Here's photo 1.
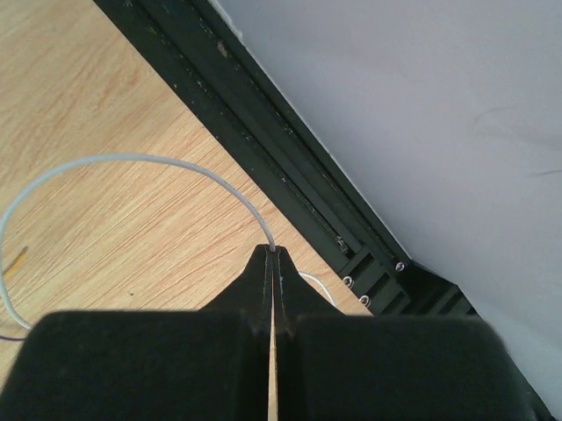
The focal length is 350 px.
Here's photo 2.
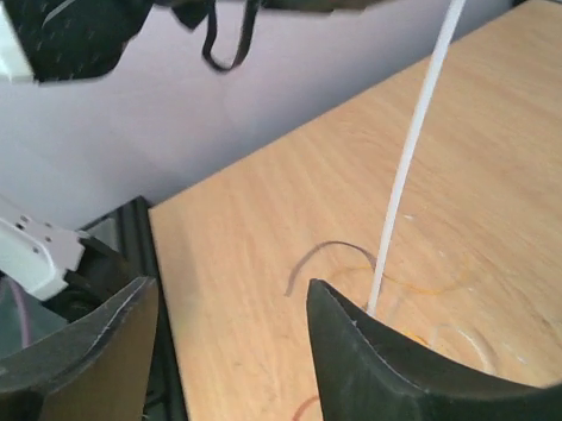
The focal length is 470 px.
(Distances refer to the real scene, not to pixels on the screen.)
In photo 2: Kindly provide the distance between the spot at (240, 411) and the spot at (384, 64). roughly 0.632 metres
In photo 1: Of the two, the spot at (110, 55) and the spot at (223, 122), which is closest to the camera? the spot at (110, 55)
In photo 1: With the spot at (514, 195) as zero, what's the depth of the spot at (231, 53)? roughly 0.112 metres
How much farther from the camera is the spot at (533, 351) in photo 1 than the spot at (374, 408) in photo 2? 0.242 metres
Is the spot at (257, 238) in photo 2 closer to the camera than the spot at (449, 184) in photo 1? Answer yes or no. no
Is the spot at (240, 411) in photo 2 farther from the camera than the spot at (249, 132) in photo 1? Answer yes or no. yes
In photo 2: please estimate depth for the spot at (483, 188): roughly 0.543 metres
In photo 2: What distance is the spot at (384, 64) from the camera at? roughly 0.837 metres
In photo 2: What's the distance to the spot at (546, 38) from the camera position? roughly 0.696 metres
